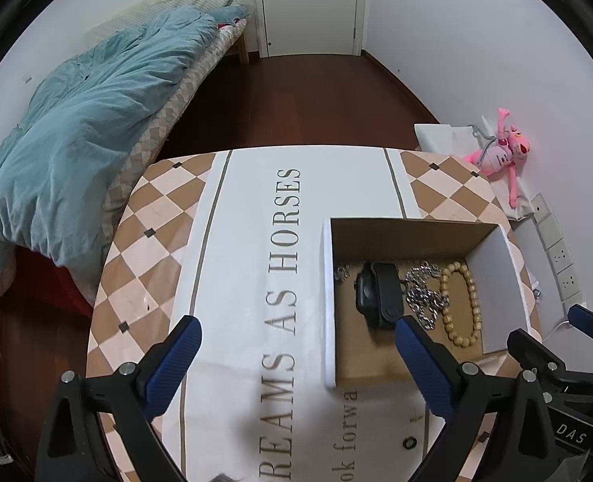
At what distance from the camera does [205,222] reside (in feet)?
0.874

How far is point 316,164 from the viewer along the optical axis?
1.011 ft

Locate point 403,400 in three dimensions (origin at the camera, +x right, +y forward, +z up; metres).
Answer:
(0.095, 0.166, -0.140)

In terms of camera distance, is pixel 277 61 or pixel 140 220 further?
pixel 277 61

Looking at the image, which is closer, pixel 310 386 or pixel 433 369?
pixel 433 369

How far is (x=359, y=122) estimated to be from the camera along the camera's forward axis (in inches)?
43.49

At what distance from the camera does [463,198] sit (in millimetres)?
278

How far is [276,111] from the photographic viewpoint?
46.16 inches

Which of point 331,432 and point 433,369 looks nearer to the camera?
point 433,369

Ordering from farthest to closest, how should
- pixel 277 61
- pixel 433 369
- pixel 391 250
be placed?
pixel 277 61
pixel 391 250
pixel 433 369

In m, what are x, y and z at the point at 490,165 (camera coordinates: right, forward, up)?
(0.645, 0.589, 0.257)

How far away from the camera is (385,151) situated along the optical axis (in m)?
0.323

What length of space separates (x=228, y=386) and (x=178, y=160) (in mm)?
316

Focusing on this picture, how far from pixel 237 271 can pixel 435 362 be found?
0.199m

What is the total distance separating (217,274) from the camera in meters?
0.234

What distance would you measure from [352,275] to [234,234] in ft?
0.426

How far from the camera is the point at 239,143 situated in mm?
1031

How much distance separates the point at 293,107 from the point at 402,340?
1335 mm

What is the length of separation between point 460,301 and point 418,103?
1402 millimetres

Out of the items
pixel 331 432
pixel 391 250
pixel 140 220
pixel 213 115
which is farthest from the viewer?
pixel 213 115

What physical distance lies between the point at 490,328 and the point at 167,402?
0.876 feet

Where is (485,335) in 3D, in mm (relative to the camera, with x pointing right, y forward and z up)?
(195, 179, -96)

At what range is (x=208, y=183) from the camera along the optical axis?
0.298m
